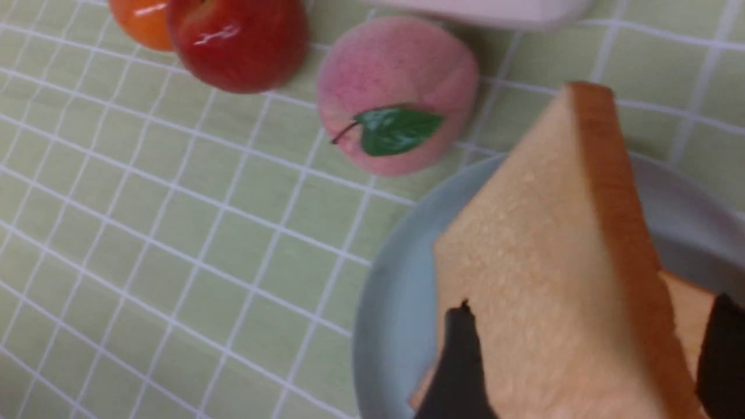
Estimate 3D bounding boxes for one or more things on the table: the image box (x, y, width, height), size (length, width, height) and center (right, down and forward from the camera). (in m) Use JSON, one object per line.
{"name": "pink peach", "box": [317, 17, 162, 159], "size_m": [0.072, 0.065, 0.073], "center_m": [0.017, -0.051, 0.266]}

